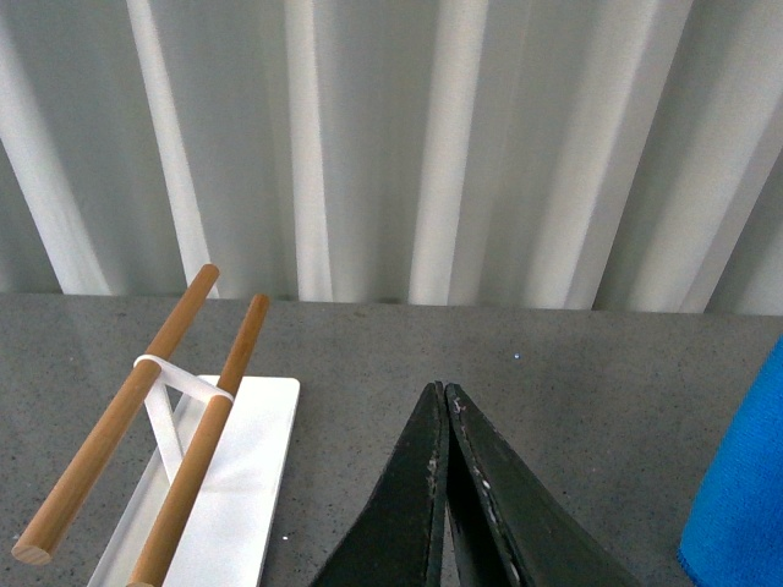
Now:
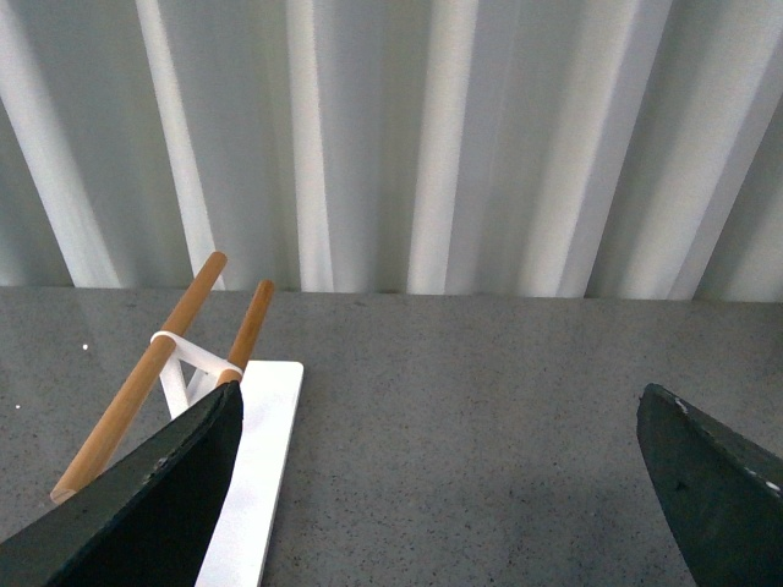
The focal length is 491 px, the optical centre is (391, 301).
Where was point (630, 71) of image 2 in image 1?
[647, 75]
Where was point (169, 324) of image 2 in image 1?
[155, 345]
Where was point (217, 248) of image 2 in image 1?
[210, 256]
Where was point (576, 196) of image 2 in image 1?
[587, 205]
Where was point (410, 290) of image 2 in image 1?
[412, 300]
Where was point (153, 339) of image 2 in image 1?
[137, 363]
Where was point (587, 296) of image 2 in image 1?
[596, 308]
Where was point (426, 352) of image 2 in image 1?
[428, 368]
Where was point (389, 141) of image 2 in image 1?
[392, 145]
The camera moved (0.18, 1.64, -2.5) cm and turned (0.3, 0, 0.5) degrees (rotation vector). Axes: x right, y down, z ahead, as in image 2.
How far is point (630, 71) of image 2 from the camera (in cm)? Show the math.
In image 1: (647, 75)
Lens distortion: small
With the camera's turn undone = (647, 75) rotated by (-0.3, 0, -0.5) degrees = (644, 76)
Parallax in x = 644 - 630 = 14 px
Pixels from centre = 644 - 391 = 253 px
Depth = (focal length × move right - pixels from centre × move ahead) / parallax = (491 × 0.18 - 253 × (-2.5)) / 14 = (88.38 - (-632.5)) / 14 = 720.88 / 14 = 51.5 cm
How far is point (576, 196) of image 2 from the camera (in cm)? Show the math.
In image 1: (587, 205)
Lens distortion: small
With the camera's turn undone = (587, 205) rotated by (-0.3, 0, -0.5) degrees = (586, 206)
Parallax in x = 586 - 576 = 10 px
Pixels from centre = 586 - 391 = 195 px
Depth = (focal length × move right - pixels from centre × move ahead) / parallax = (491 × 0.18 - 195 × (-2.5)) / 10 = (88.38 - (-487.5)) / 10 = 575.88 / 10 = 57.6 cm
